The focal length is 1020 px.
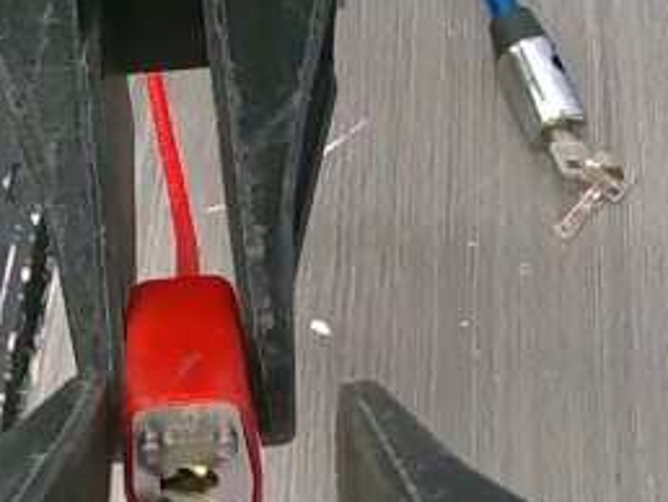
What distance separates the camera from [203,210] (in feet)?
1.423

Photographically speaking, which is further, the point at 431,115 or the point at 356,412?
the point at 431,115

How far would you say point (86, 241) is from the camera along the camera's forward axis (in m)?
0.148

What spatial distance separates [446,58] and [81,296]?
335 millimetres

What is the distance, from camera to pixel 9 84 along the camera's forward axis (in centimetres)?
14.2

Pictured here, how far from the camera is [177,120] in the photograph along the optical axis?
453mm

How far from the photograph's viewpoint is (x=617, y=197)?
425 millimetres

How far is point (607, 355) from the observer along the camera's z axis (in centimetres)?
40.0

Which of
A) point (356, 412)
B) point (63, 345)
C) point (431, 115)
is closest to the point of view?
point (356, 412)

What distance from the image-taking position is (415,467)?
0.347 ft

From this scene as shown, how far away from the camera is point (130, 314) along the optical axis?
153 millimetres

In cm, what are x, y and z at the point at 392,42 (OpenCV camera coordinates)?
(2.5, -9.4, 46.6)

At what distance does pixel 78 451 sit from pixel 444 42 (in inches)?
14.82

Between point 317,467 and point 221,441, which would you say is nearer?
point 221,441

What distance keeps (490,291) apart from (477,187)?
4.7 centimetres

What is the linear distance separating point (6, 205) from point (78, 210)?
0.314 metres

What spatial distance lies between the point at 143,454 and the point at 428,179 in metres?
0.313

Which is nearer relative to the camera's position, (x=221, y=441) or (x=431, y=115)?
(x=221, y=441)

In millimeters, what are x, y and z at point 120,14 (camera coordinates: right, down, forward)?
(-38, -42, 179)

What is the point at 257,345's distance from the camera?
6.10 inches

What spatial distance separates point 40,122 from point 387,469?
0.073 m

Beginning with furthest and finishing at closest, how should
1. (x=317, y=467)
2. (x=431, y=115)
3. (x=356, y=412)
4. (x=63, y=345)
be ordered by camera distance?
(x=431, y=115) → (x=63, y=345) → (x=317, y=467) → (x=356, y=412)

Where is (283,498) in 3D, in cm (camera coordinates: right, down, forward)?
(-1.9, 9.4, 38.3)
